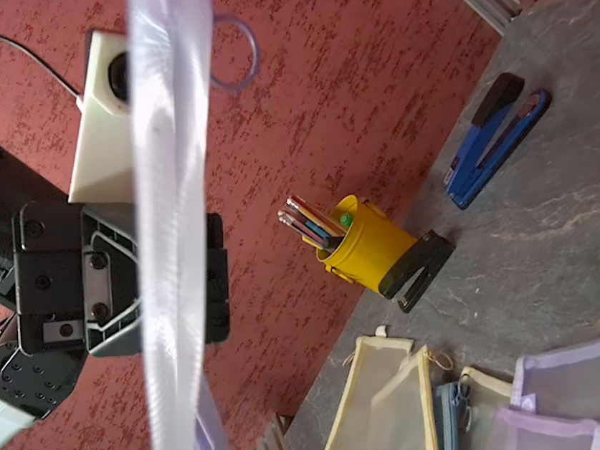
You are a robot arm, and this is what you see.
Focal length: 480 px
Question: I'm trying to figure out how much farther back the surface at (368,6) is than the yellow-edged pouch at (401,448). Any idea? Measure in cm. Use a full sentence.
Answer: From the viewpoint, the surface at (368,6) is farther than the yellow-edged pouch at (401,448) by approximately 29.7 cm.

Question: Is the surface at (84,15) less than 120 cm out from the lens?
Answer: Yep

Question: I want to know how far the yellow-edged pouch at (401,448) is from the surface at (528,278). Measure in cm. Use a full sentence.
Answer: The distance separating the yellow-edged pouch at (401,448) and the surface at (528,278) is roughly 20.6 cm.

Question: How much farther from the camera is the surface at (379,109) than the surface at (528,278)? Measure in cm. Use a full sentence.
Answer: Measured from the camera, the surface at (379,109) sits behind the surface at (528,278) by 31.6 cm.

